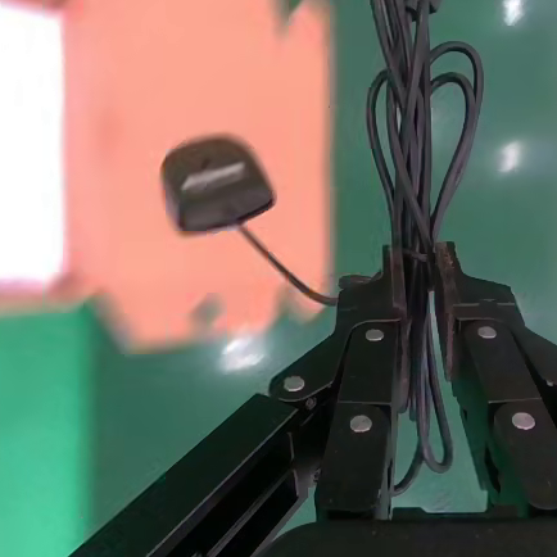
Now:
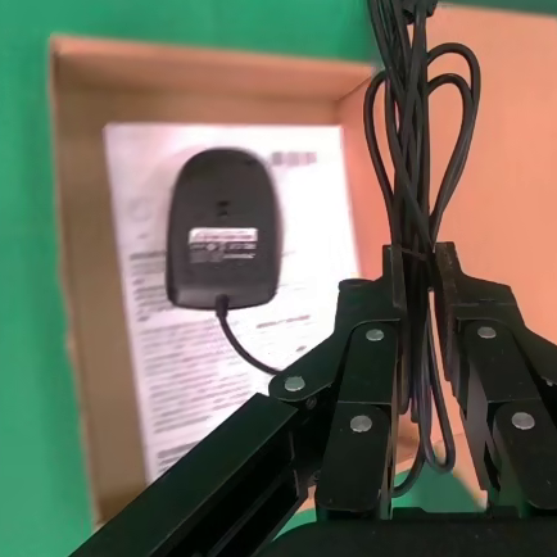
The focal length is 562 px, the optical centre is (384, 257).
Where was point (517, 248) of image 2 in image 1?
[269, 83]
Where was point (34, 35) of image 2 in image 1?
out of view
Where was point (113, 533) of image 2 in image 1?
on the gripper
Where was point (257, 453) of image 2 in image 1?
on the gripper
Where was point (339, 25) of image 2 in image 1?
out of view
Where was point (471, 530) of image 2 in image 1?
on the gripper
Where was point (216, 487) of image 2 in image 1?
on the gripper
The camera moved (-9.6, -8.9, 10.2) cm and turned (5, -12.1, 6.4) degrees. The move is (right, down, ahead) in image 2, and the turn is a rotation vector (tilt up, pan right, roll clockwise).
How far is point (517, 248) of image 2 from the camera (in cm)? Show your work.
Match in image 1: (269, 83)
Lens distortion: small
Without the rotation = (269, 83) rotated by (-5, 12.1, -6.4) degrees = (375, 146)
Shift in x = 375 − 517 = -142 px
Pixels from centre = 375 − 384 = -9 px
Depth = (focal length × move right − pixels from centre × move ahead) / shift = (562 × (-9.6) − (-9) × 10.2) / (-142) = (-5395.2 − (-91.8)) / (-142) = -5303.4 / (-142) = 37.3 cm
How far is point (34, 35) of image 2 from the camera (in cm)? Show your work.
Match in image 1: out of view, so can't triangulate
Depth ≈ 29.0 cm
